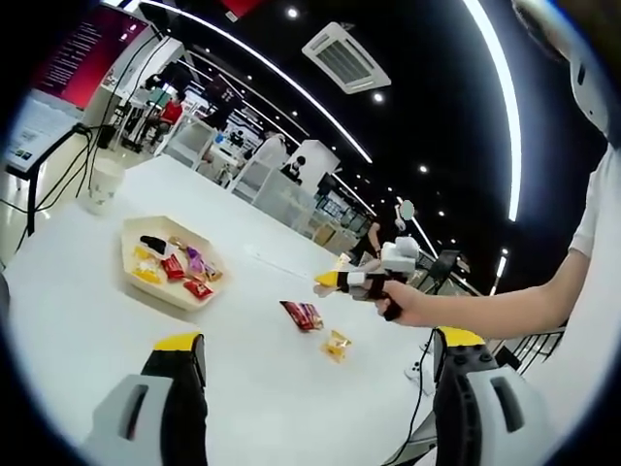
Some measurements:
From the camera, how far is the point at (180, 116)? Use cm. Estimated at 141.0 centimetres.
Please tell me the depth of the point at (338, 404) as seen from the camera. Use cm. It's 25.0 centimetres away.
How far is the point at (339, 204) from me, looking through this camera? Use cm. I'd say 547.5 centimetres.
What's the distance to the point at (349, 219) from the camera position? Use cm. About 545.0 centimetres.
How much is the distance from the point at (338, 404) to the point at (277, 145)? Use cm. Somewhere around 241.0 centimetres.
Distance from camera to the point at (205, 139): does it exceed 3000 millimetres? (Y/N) N.
